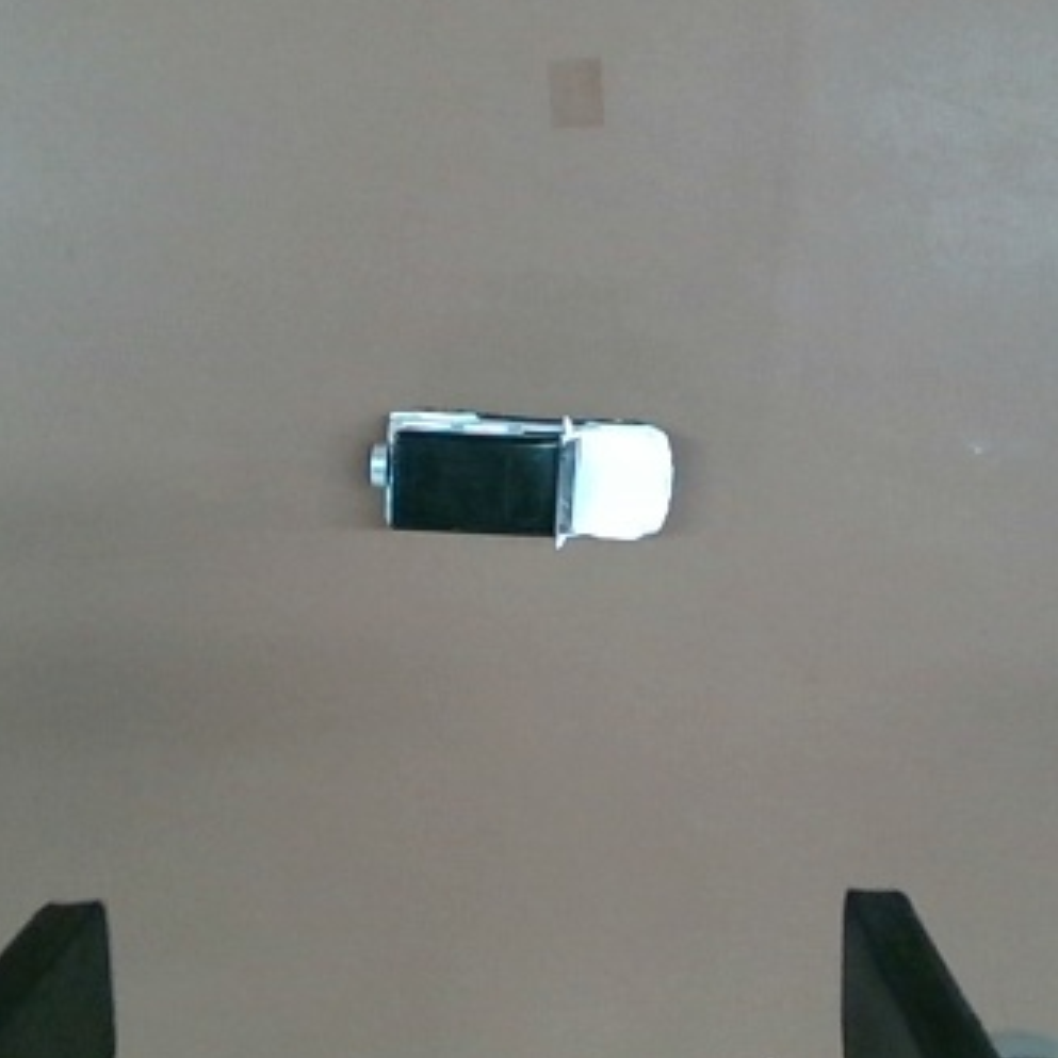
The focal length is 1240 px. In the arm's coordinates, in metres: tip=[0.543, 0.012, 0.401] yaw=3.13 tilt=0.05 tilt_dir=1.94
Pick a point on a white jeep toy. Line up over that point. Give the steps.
White jeep toy: pixel (522, 477)
Spot straight below the gripper: (522, 484)
Gap right in the picture ≈ 0.000 m
Gap up in the picture ≈ 0.003 m
Picture right, in the arm's axes = (cos(yaw), sin(yaw)) = (cos(3.13), sin(3.13)) = (-1.000, 0.012)
Picture up, in the arm's axes = (-sin(yaw), cos(yaw)) = (-0.012, -1.000)
Move = gap right · picture right + gap up · picture up = 0.000 · (-1.000, 0.012) + 0.003 · (-0.012, -1.000) = (0.000, -0.003) m
New position = tip + move = (0.543, 0.012) + (0.000, -0.003) = (0.543, 0.009) m
Distance to move = √(0.000² + (-0.003)²) = 0.003 m
Lined up before moving (within 0.02 m)? 0.003 < 0.02, so yes
